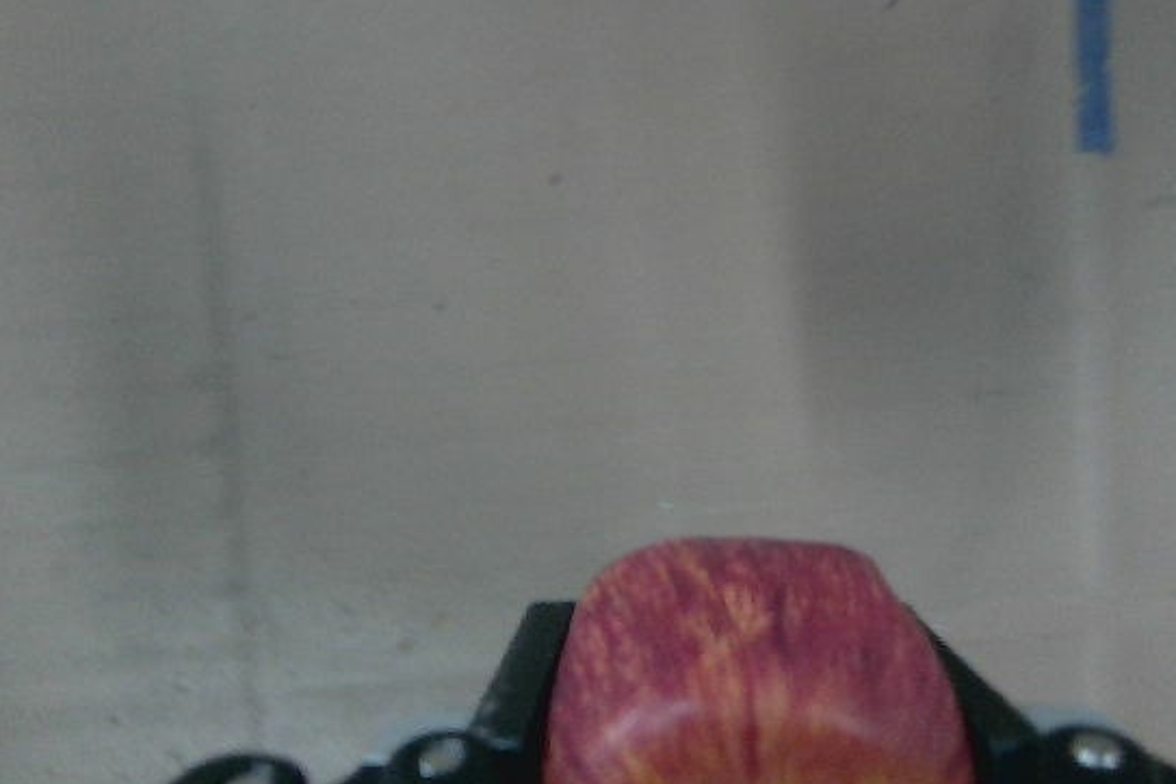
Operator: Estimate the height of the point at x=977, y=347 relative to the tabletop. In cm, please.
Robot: About 0.0 cm.
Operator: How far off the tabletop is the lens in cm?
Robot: About 27.9 cm.
